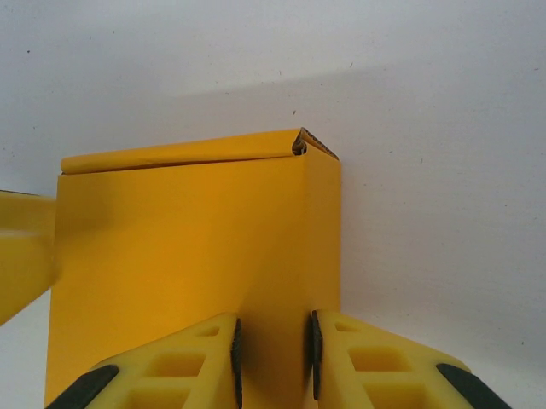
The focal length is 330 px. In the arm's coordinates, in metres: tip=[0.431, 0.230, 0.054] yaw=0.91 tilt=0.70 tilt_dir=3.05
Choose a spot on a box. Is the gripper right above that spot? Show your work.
Box: pixel (184, 233)
Going straight down, the gripper lands at: (278, 330)
Error right in the picture: about -0.022 m
Error up in the picture: about 0.027 m
Picture right, in the arm's axes = (cos(yaw), sin(yaw)) = (cos(0.91), sin(0.91)) = (0.614, 0.790)
Picture up, in the arm's axes = (-sin(yaw), cos(yaw)) = (-0.790, 0.614)
Move = error right * picture right + error up * picture up = -0.022 * (0.614, 0.790) + 0.027 * (-0.790, 0.614) = (-0.035, -0.001) m
New position = tip + move = (0.431, 0.230) + (-0.035, -0.001) = (0.396, 0.229) m
Distance to move = sqrt((-0.035)^2 + (-0.001)^2) = 0.035 m
Lined up (within 0.02 m)? 0.035 >= 0.02, so no
